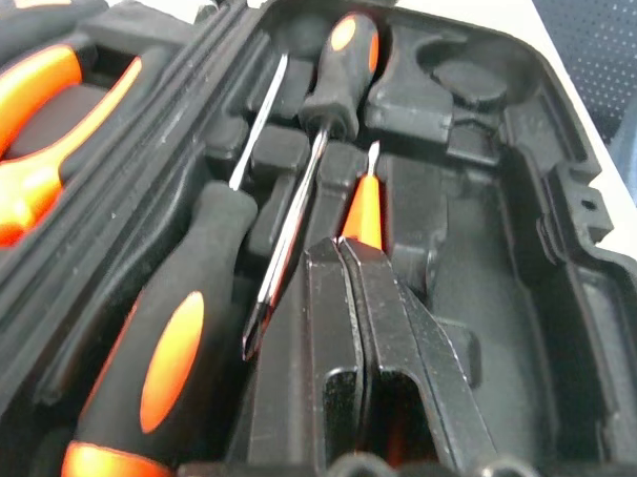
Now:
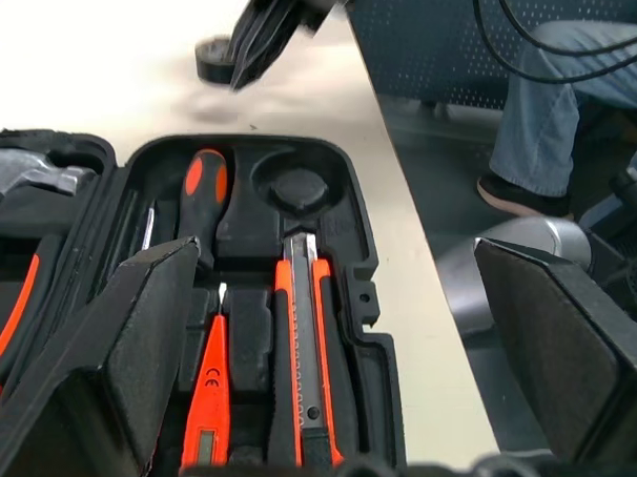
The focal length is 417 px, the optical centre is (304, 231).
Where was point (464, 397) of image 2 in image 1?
out of view
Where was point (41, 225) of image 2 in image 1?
[148, 38]
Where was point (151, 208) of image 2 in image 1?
[284, 57]
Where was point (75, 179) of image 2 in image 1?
[196, 6]
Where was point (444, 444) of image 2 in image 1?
out of view
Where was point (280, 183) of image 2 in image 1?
[446, 71]
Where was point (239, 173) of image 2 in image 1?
[397, 46]
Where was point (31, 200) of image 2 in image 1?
[139, 16]
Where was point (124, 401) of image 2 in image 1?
on the gripper
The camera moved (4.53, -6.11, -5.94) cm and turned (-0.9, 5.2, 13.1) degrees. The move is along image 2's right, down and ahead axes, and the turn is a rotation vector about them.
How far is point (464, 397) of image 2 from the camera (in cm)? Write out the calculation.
Match in image 1: out of view, so can't triangulate
Estimated depth ≈ 19.6 cm
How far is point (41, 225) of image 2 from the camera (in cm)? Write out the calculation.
Match in image 1: (148, 38)
Lens distortion: small
Corrected for the turn = (148, 38) rotated by (0.9, -5.2, -13.1) degrees = (59, 68)
Parallax in y = 68 − 225 = -157 px
Pixels from centre = 68 − 231 = -163 px
Depth = (focal length × move down − pixels from centre × move ahead) / parallax = (417 × (-6.11) − (-163) × (-5.94)) / (-157) = (-2547.87 − 968.22) / (-157) = -3516.09 / (-157) = 22.4 cm
